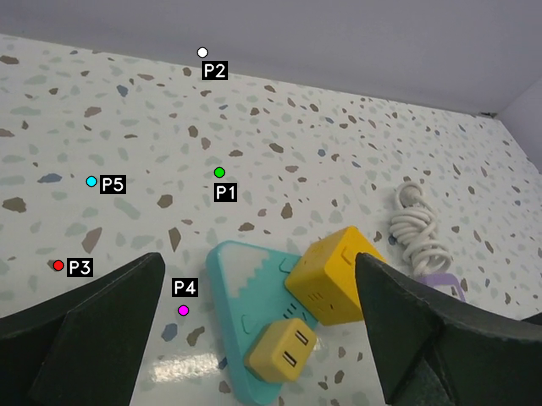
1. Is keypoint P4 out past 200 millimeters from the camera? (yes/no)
yes
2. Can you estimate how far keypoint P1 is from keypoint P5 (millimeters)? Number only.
136
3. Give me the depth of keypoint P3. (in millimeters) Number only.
280
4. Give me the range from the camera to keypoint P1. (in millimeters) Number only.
395
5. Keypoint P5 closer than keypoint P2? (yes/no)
yes
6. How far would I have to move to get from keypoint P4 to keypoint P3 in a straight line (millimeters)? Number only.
113
